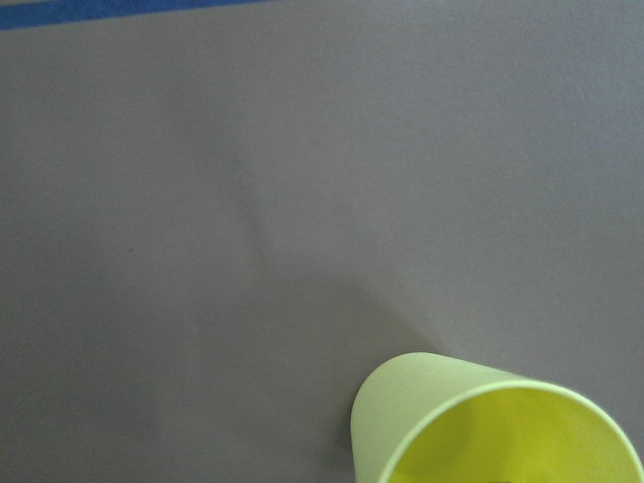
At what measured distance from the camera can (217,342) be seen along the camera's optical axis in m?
0.188

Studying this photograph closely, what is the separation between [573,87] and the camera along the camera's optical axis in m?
0.207

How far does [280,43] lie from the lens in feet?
0.632

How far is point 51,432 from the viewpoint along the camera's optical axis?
0.592 feet

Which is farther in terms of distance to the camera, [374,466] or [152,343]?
[152,343]

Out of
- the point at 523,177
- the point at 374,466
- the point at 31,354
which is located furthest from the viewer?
the point at 523,177

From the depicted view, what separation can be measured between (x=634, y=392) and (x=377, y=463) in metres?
0.146

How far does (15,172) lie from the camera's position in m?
0.181

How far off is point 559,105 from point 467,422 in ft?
0.467

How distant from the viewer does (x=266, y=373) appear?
0.190 meters

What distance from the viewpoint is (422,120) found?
0.653 feet

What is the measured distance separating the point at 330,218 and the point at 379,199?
2.2 centimetres

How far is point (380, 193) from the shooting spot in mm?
196

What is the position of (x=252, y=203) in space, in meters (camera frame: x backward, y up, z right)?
(-0.190, 0.016, -0.029)

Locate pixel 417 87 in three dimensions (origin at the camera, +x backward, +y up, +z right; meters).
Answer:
(-0.199, 0.067, 0.040)

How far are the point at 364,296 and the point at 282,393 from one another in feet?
0.171

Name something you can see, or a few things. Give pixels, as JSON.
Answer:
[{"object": "cup", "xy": [484, 422]}]

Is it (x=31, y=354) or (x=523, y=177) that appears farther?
(x=523, y=177)
